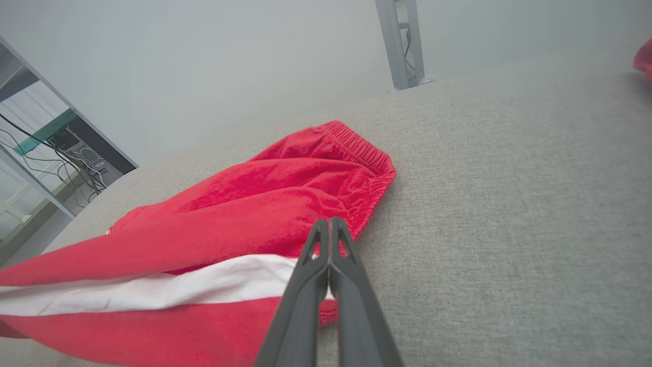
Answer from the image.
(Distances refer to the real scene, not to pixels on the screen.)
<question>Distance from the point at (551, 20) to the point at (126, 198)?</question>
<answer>~80.1 centimeters</answer>
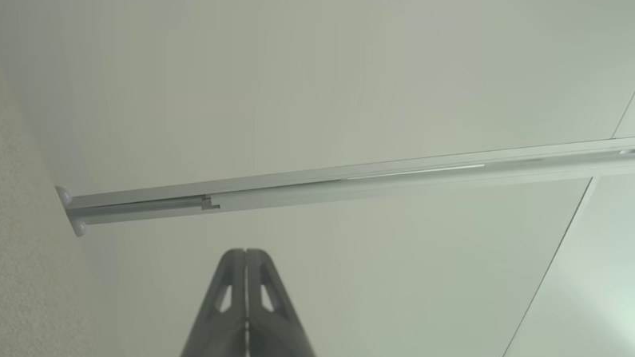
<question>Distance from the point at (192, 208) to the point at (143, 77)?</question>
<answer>~24.0 centimeters</answer>
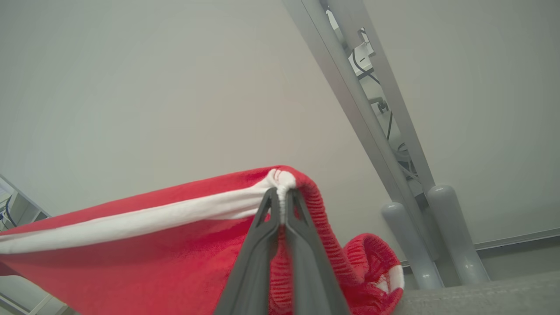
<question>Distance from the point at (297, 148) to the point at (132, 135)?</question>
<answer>~30.6 centimeters</answer>
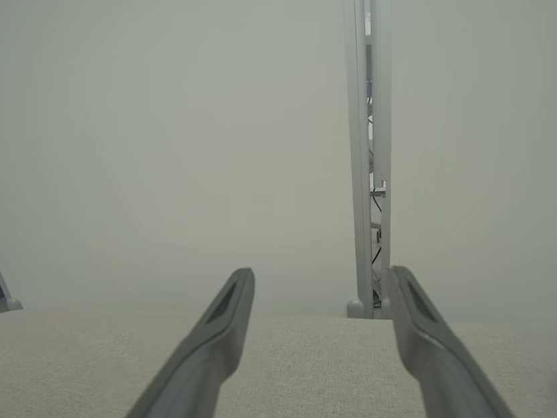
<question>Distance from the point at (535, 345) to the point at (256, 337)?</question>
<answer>~30.8 centimeters</answer>
